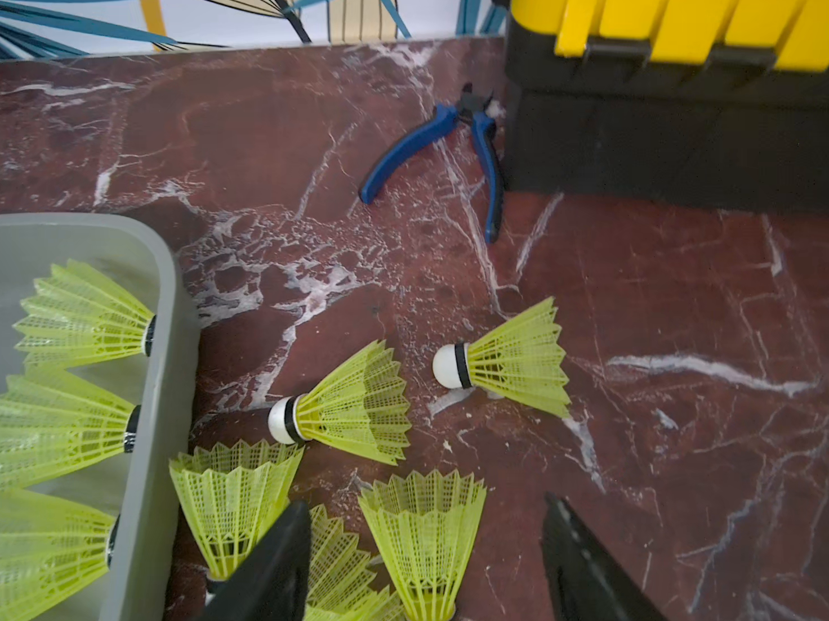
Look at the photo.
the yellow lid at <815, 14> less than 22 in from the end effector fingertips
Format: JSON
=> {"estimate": true}
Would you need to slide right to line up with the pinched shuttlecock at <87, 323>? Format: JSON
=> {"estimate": false}
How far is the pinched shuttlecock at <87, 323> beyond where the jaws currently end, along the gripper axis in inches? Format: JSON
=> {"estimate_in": 5.1}
